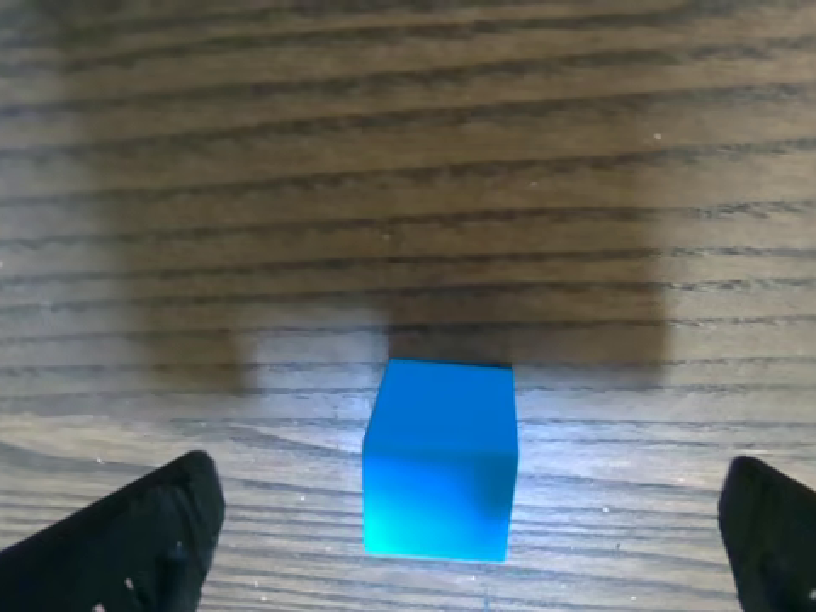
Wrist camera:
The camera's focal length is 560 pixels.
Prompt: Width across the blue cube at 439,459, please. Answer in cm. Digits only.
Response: 2.6

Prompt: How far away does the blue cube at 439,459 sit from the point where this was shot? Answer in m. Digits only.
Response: 0.092

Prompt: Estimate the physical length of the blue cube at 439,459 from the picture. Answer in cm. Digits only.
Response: 3.6

